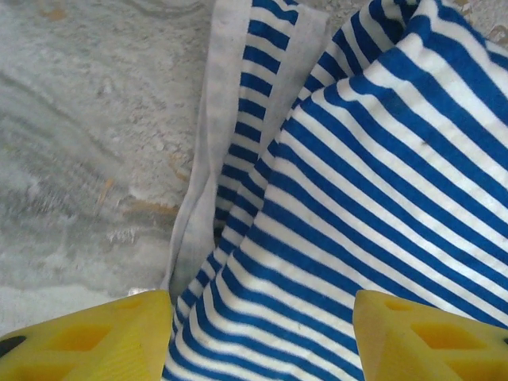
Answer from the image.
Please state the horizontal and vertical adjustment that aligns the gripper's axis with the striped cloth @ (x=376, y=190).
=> Move the gripper 0.042 meters to the right and 0.022 meters up.
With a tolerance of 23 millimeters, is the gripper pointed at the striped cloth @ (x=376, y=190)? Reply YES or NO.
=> NO
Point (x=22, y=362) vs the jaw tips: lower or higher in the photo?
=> In the photo, point (x=22, y=362) appears lower than the jaw tips.
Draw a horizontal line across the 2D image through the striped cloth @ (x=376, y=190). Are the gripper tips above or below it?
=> In the 2D image, the gripper tips are below the striped cloth @ (x=376, y=190).
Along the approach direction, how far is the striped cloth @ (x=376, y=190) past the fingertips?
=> 0.035 meters from the fingertips.
